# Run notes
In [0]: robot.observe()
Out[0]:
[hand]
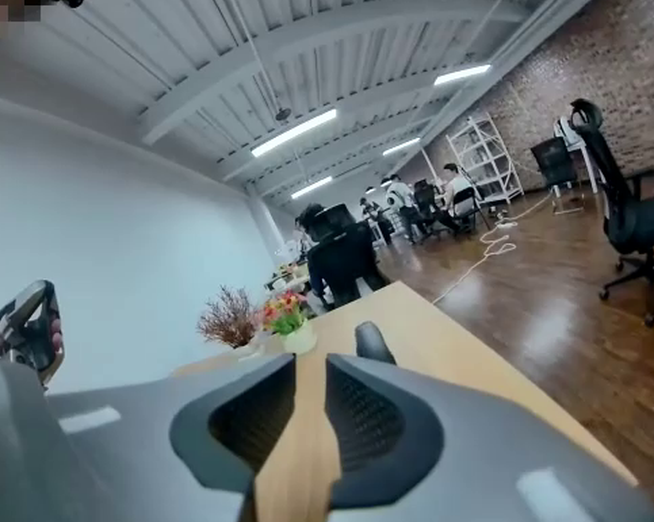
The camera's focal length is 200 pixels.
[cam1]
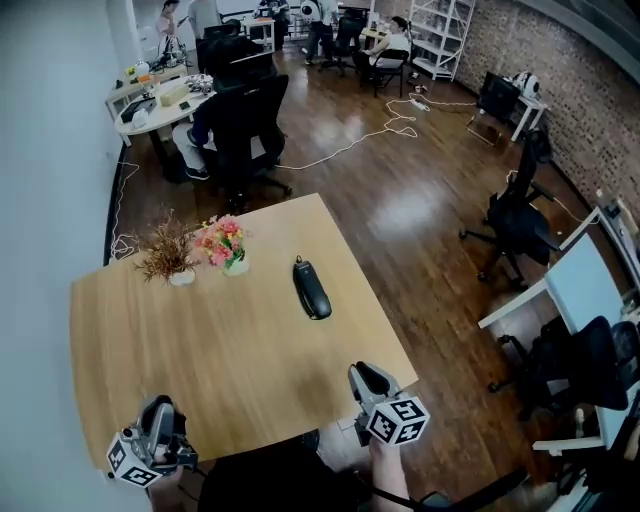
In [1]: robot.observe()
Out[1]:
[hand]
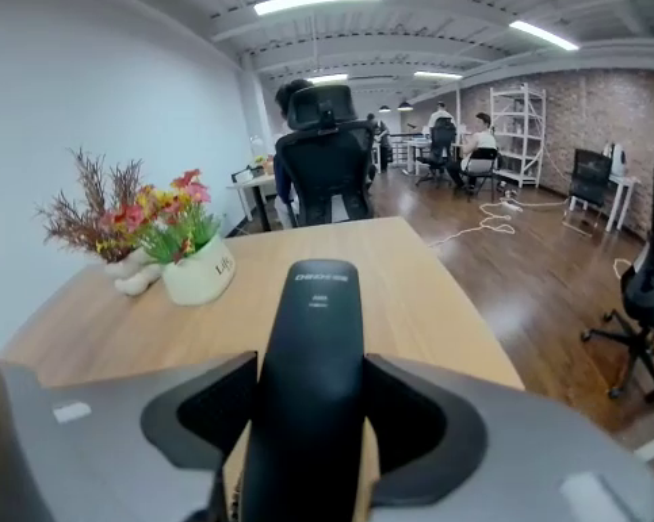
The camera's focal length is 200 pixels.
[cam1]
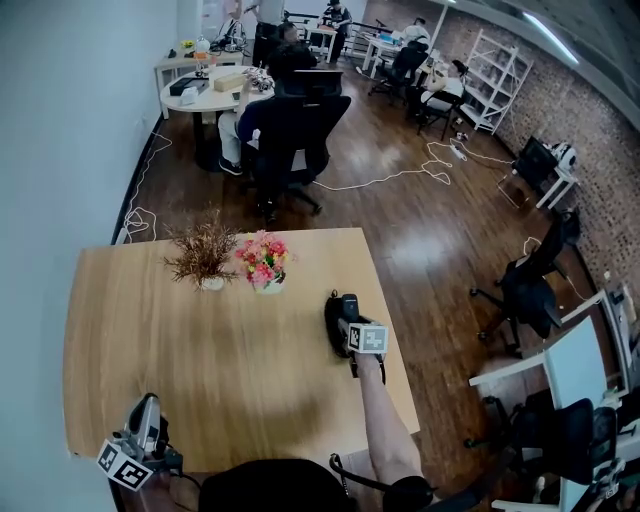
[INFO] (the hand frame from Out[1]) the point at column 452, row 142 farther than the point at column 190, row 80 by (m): 1.43
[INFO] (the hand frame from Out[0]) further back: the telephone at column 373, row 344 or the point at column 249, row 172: point at column 249, row 172
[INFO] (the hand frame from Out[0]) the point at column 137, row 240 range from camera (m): 1.22
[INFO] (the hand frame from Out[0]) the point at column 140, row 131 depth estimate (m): 1.29
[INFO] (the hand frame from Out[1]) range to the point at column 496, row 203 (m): 2.39
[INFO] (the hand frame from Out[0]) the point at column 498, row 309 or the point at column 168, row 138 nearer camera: point at column 498, row 309
